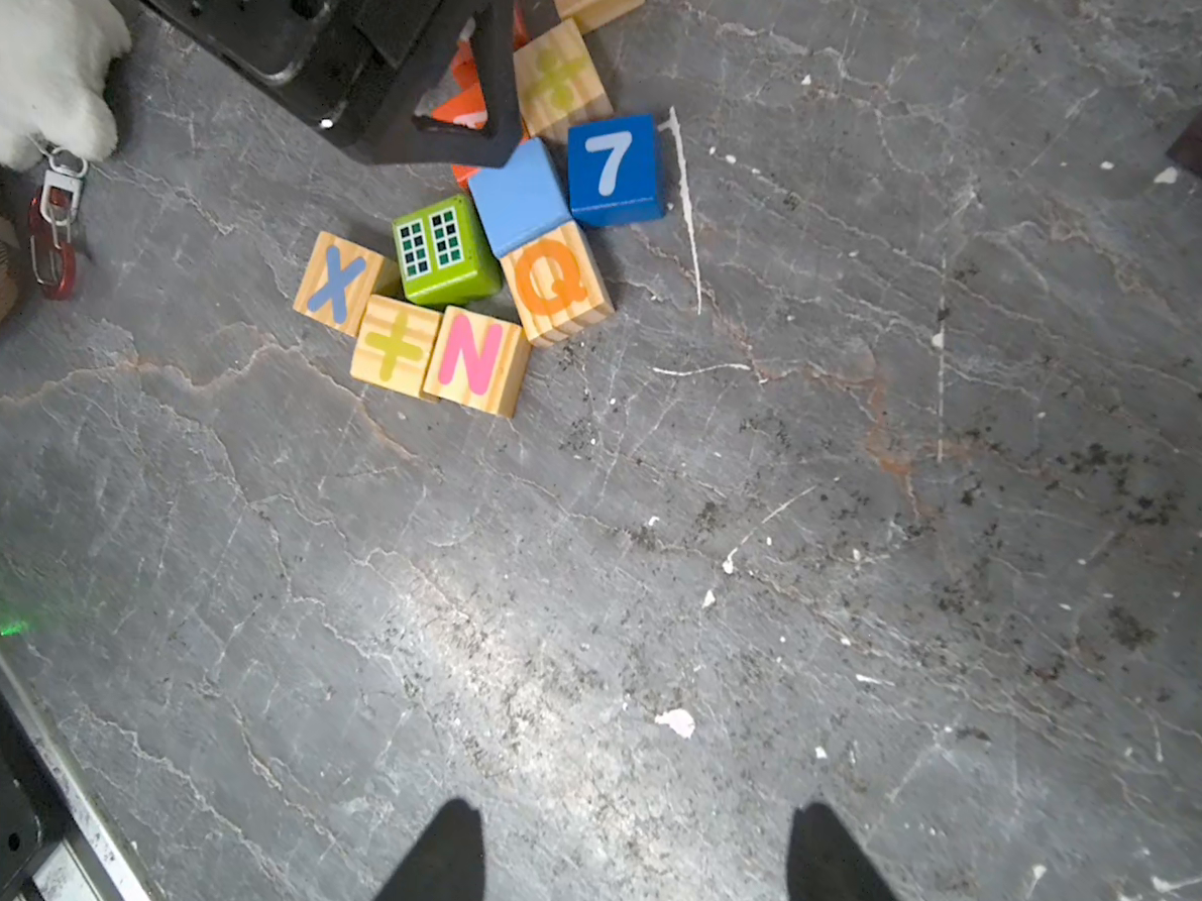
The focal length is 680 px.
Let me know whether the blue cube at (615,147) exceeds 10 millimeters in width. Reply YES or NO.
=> YES
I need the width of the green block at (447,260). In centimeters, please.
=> approx. 3.2 centimeters
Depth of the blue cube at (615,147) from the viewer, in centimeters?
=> approx. 22.5 centimeters
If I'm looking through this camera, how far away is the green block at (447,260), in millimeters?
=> approx. 232 millimeters
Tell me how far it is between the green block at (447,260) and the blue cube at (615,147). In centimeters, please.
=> approx. 6.7 centimeters
